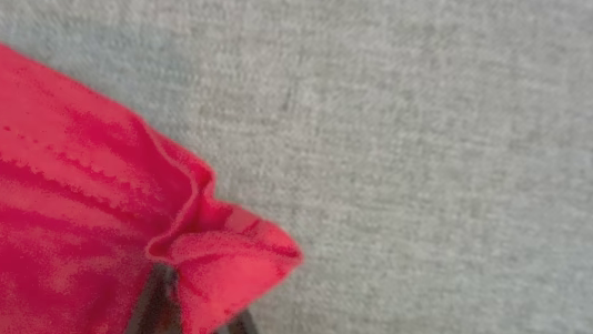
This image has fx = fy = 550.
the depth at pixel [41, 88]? 9.0 cm.
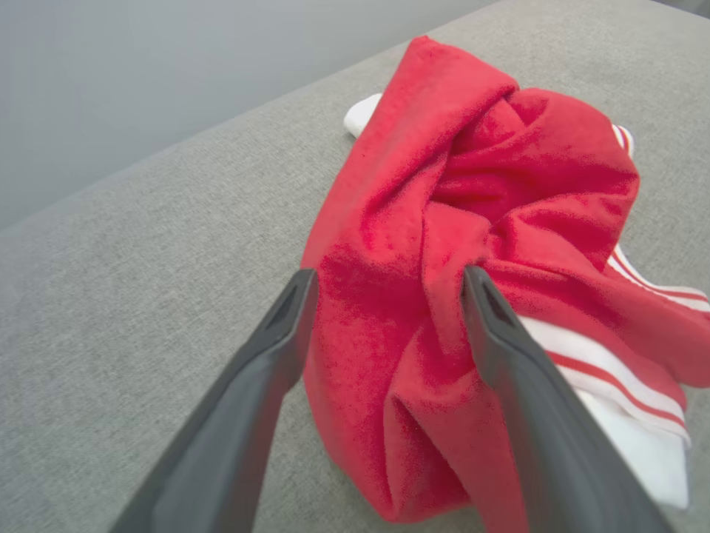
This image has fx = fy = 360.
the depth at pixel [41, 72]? 33.8 cm.
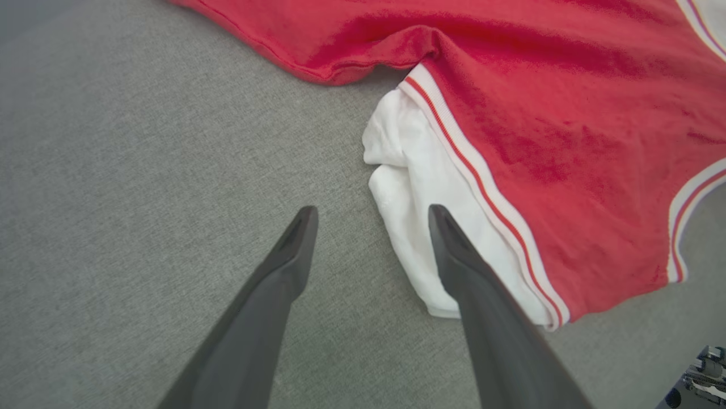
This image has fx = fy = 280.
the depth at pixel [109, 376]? 12.1 cm.
